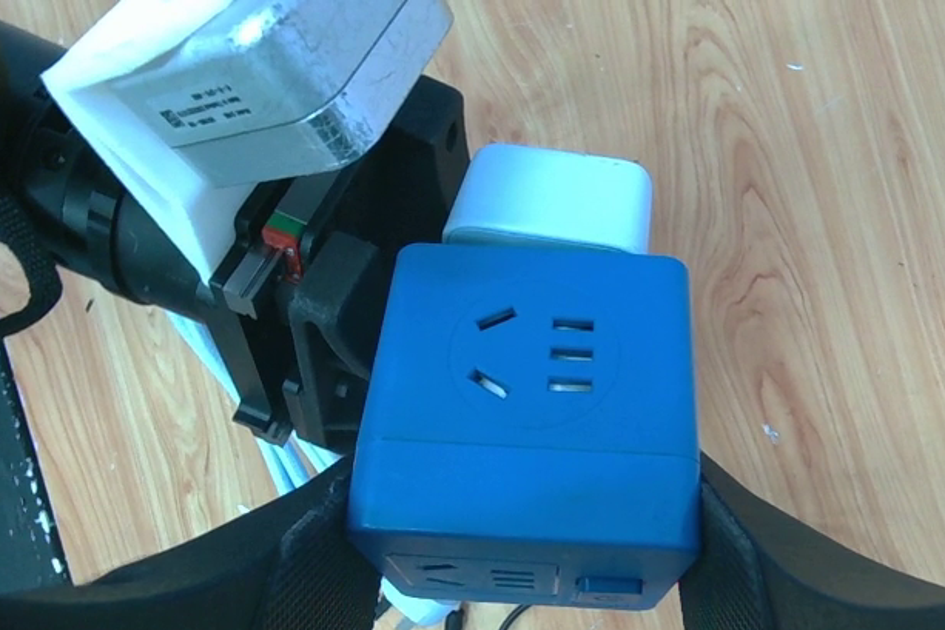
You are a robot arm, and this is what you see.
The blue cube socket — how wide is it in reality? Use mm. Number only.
56
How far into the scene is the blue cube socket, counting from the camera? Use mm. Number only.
105
